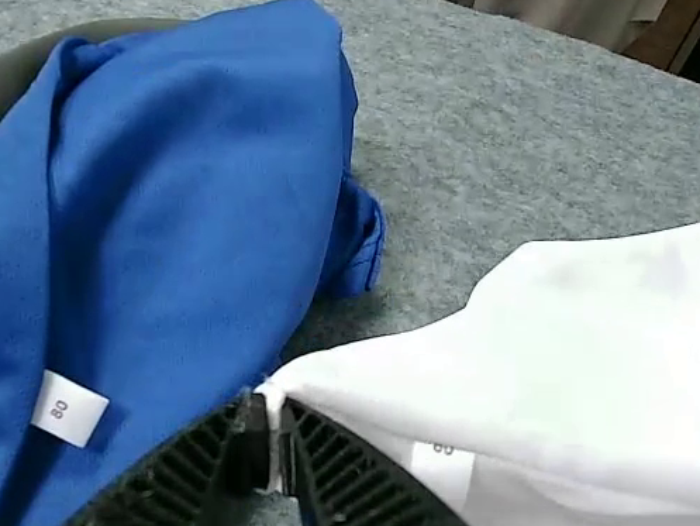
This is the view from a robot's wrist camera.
the small white tag near 69,408 width across - 17 mm
estimated depth of the small white tag near 69,408 - 168 mm
